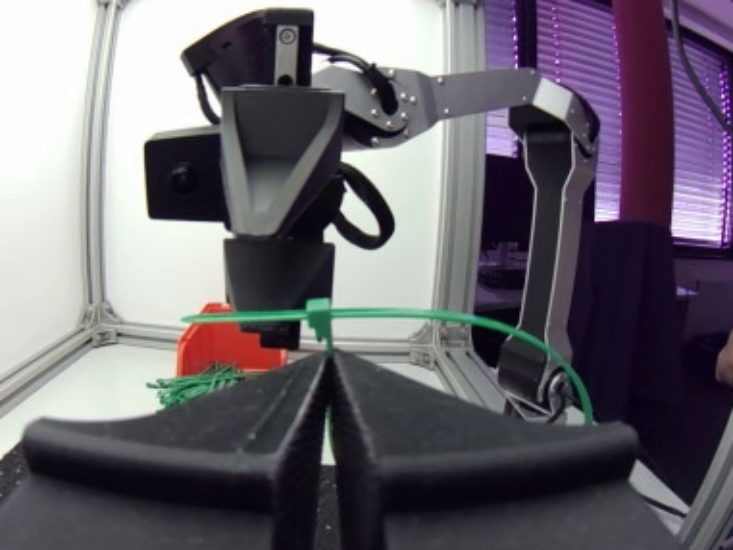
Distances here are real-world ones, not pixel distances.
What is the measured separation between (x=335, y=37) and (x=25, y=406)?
84.2 centimetres

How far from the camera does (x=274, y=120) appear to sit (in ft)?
0.530

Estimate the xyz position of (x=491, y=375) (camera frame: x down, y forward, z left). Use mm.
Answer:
(171, 704, -212)

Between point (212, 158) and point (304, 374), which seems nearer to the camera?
point (304, 374)

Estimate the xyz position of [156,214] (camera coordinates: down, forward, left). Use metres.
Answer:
(-0.030, 0.204, 0.107)

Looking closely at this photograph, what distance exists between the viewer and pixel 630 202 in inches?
81.49

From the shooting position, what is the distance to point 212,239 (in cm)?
80.1

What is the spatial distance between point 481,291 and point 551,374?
1.138m

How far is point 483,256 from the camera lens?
187.9 cm

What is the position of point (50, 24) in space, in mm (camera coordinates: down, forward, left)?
(-429, 512, 539)

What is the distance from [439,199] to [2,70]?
802mm

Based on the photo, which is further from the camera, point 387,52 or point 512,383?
point 387,52

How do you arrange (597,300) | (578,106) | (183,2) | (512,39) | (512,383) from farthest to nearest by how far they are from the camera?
(512,39)
(597,300)
(183,2)
(512,383)
(578,106)

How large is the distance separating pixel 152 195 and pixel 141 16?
2.559ft

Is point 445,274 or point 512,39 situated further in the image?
point 512,39

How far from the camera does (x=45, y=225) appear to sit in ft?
2.017

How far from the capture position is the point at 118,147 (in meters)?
0.746

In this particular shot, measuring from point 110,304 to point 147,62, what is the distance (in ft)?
1.678

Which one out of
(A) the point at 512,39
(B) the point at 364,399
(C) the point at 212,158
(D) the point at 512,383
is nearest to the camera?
(B) the point at 364,399

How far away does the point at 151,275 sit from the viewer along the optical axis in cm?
80.3

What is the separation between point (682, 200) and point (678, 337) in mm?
2261

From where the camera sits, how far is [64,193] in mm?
666

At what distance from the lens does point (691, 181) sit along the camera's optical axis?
258.9cm
